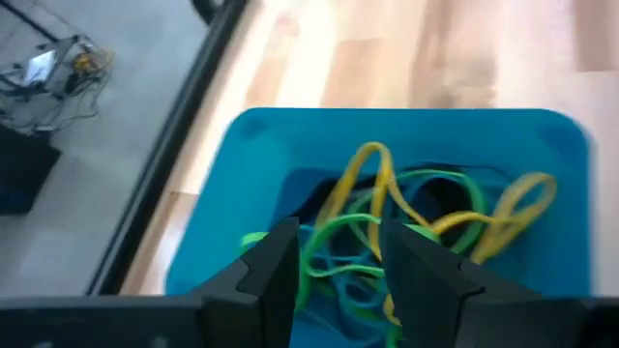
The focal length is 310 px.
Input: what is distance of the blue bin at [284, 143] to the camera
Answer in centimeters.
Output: 22.1 cm
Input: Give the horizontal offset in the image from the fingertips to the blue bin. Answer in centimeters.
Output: 3.0 cm to the left
